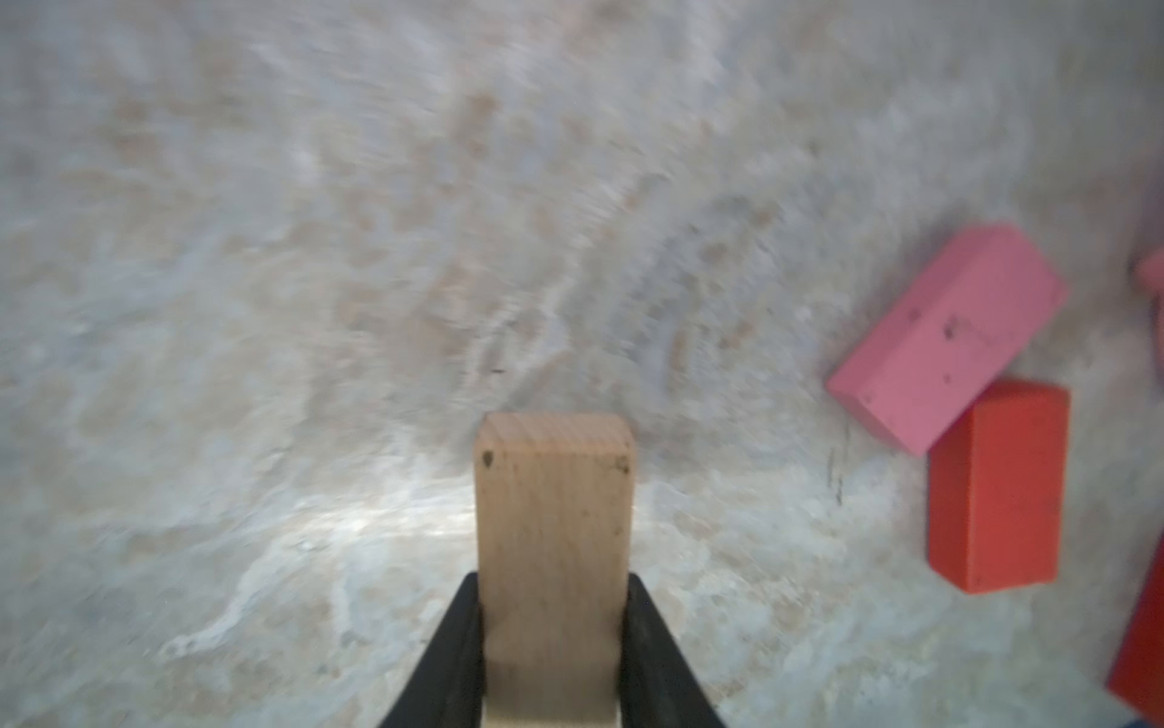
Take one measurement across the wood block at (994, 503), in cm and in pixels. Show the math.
True size ~ 6.4 cm
Edges: (990, 591), (1002, 380)
Size in the image = sqrt((1002 - 990)**2 + (591 - 380)**2) = 211 px
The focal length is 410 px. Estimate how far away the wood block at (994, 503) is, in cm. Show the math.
Depth = focal length * true size / size in the image = 410 * 6.4 / 211 = 12.4 cm
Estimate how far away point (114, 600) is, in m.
0.14
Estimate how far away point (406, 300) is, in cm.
12.9
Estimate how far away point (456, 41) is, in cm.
11.7
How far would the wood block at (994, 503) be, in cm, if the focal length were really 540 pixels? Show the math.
Depth = focal length * true size / size in the image = 540 * 6.4 / 211 = 16.4 cm
